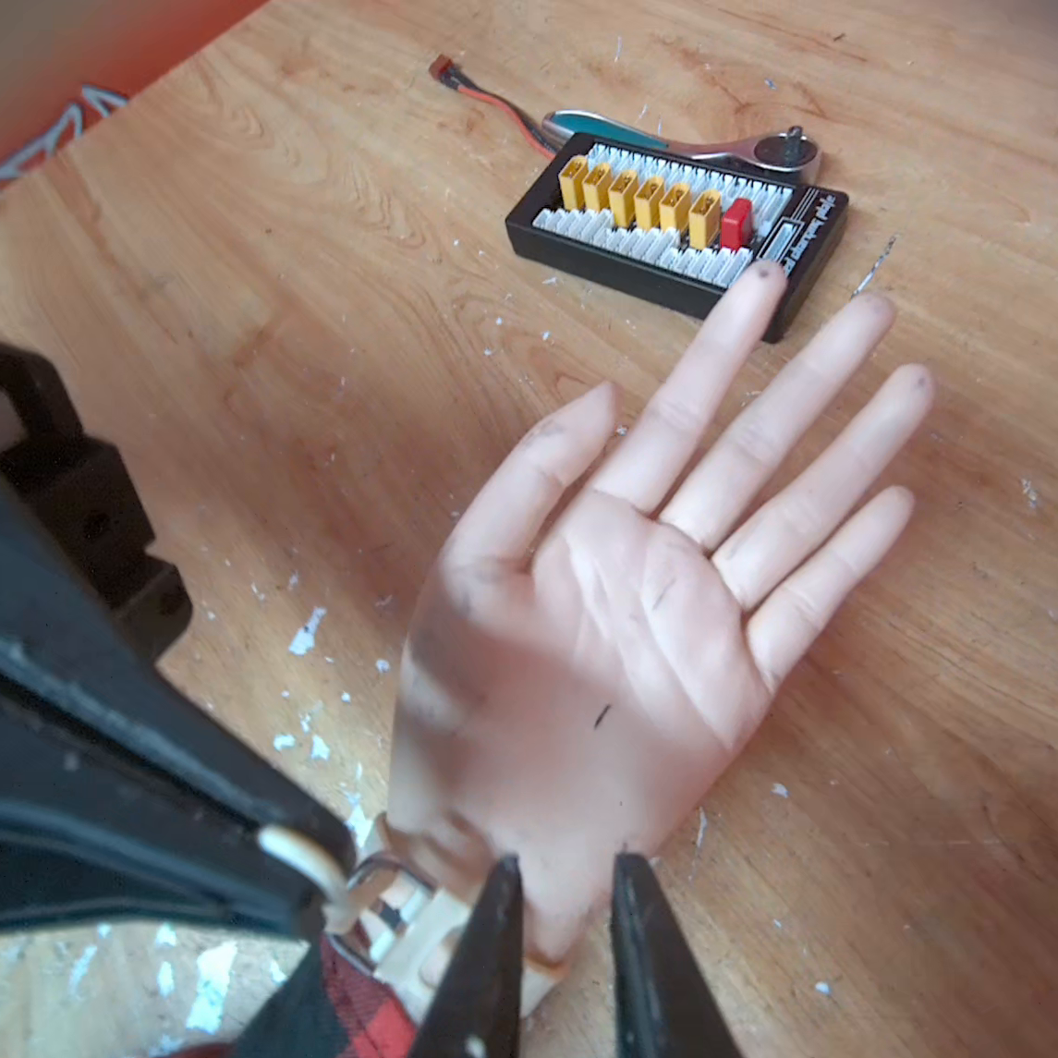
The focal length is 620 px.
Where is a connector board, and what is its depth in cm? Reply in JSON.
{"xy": [618, 217], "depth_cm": 29.3}
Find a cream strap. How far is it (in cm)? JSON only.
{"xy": [421, 910], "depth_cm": 13.6}
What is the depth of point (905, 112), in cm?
30.8
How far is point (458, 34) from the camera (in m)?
0.432
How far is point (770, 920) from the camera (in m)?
0.178
